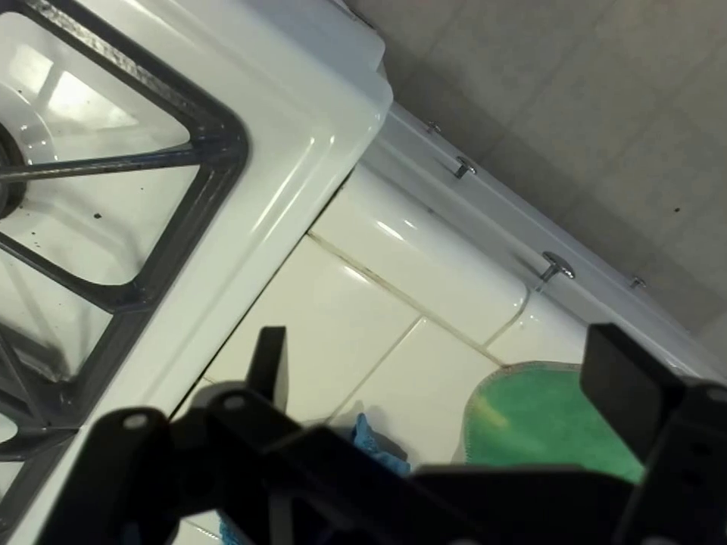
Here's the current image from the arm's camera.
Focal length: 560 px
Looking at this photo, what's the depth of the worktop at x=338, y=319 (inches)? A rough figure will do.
13

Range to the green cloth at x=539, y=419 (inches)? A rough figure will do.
13

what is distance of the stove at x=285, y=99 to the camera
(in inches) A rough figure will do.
11

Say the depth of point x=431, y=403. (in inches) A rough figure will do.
13

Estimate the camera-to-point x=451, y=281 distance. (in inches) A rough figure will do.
12

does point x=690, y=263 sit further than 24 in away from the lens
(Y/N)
Y.

